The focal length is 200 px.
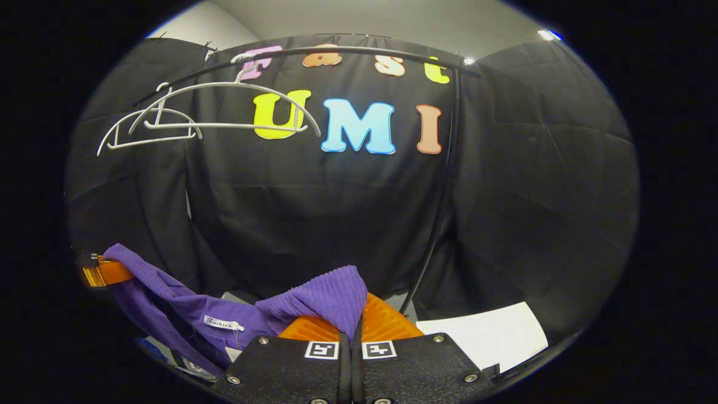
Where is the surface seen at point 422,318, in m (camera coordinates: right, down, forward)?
(0.430, 0.874, 1.025)

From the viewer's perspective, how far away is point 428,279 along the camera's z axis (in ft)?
3.881

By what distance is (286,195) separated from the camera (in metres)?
0.899

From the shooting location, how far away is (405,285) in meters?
1.276

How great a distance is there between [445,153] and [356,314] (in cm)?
109.7

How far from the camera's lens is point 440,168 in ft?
3.366

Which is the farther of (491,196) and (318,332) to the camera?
(491,196)

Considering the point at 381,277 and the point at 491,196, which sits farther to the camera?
the point at 381,277

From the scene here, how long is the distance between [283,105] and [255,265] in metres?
1.034

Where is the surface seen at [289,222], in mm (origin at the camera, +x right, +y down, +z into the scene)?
(-348, 119, 921)

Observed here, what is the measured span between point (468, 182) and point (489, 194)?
18.4cm

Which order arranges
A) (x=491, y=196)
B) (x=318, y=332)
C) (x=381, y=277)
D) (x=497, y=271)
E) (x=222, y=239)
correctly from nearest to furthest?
(x=318, y=332)
(x=497, y=271)
(x=491, y=196)
(x=222, y=239)
(x=381, y=277)

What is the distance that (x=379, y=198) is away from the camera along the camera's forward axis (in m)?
0.985

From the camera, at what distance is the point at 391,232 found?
1.069 meters

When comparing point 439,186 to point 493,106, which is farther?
point 439,186

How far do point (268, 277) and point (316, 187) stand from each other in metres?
0.683

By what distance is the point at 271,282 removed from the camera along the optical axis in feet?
3.254

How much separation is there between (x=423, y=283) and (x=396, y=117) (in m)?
1.212

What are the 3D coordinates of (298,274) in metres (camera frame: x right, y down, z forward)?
(-0.340, 0.469, 0.991)

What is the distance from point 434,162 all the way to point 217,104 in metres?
1.335

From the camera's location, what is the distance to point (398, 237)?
1.095m

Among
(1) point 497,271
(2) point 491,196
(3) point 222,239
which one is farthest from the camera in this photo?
(3) point 222,239

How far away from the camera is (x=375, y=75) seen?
86.0 cm
